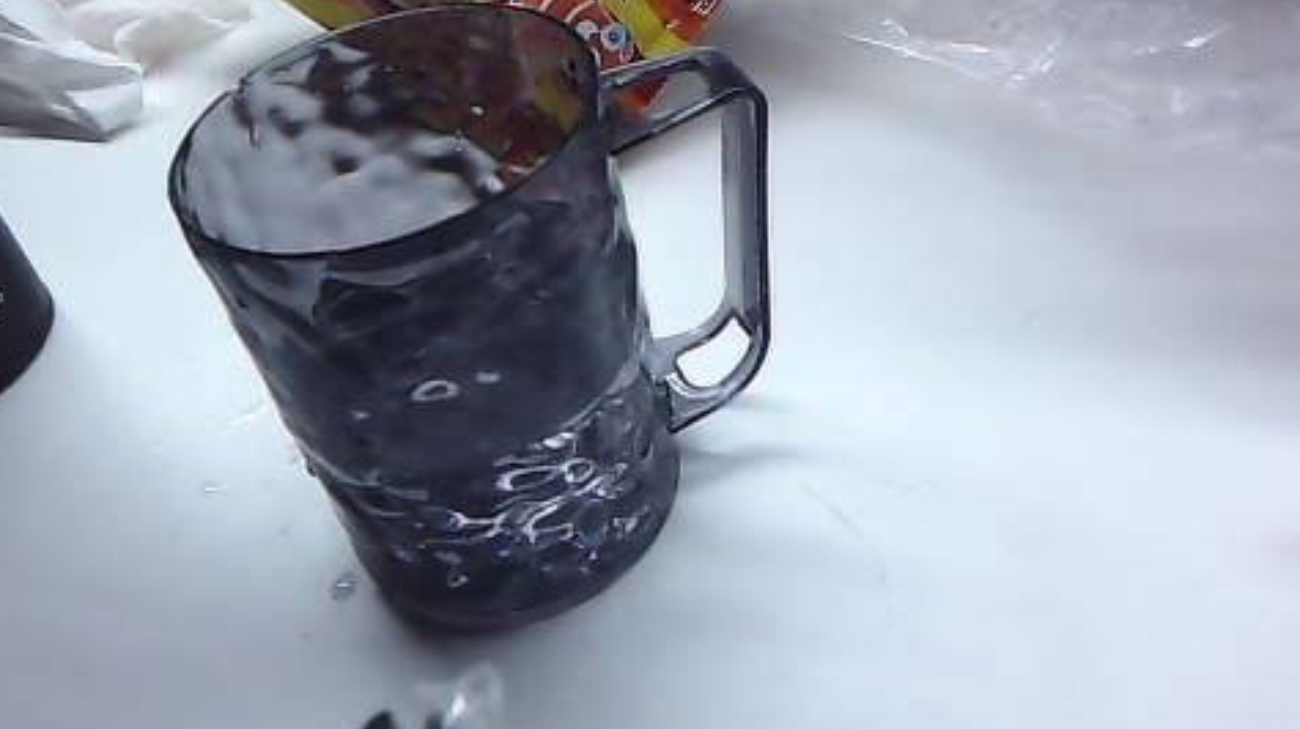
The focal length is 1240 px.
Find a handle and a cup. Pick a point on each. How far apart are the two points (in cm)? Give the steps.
Handle: at (728, 94), depth ≈ 22.1 cm
Cup: at (399, 198), depth ≈ 26.5 cm
Difference across the image ≈ 6.5 cm
Depth difference = 26.5 − 22.1 = 4.4 cm
Distance = √(difference across the image² + depth difference²) = √(6.5² + 4.4²) = 7.8 cm
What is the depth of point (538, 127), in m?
0.248
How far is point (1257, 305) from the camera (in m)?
0.262
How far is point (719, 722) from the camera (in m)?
0.217
